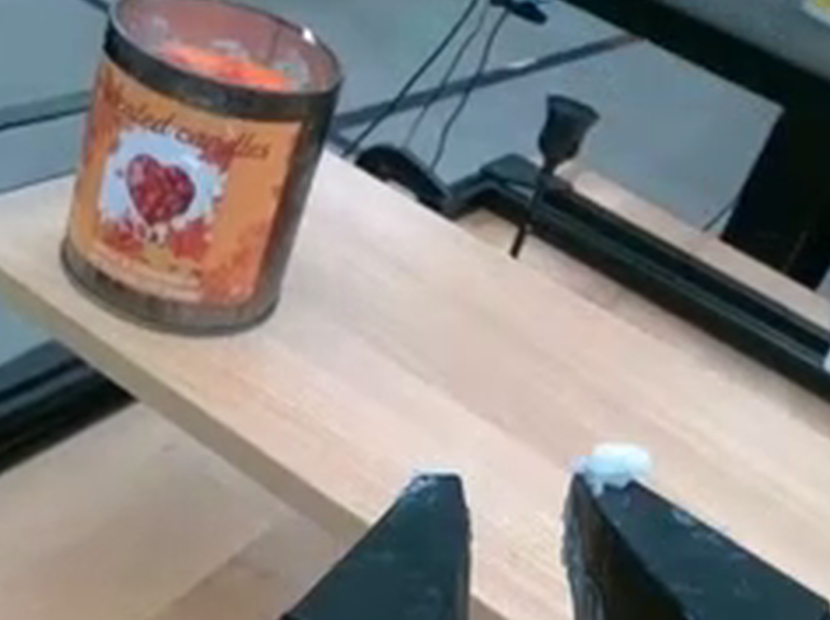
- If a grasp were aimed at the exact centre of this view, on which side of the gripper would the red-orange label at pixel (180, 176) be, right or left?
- left
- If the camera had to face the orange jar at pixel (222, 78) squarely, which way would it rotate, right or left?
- left
